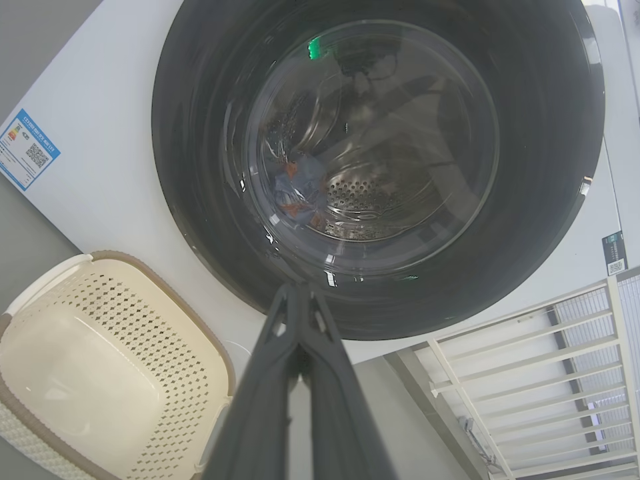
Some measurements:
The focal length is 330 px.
i need the depth for point 339,81
A. 380 millimetres
B. 254 millimetres
C. 568 millimetres
-> A.
distance from camera to point 633,103?
A. 33 millimetres
B. 156 millimetres
C. 338 millimetres
D. 72 millimetres
-> C.
What's the z-distance of the white rack at 521,373 from the camera?
A. 2818 millimetres
B. 1022 millimetres
C. 1697 millimetres
D. 4680 millimetres
-> C.
Distance of point 621,57 from the lens?
A. 113 millimetres
B. 67 millimetres
C. 191 millimetres
D. 322 millimetres
-> D.
what is distance between the white rack at 521,373 and point 633,103
A. 1773 millimetres
B. 3683 millimetres
-> A.
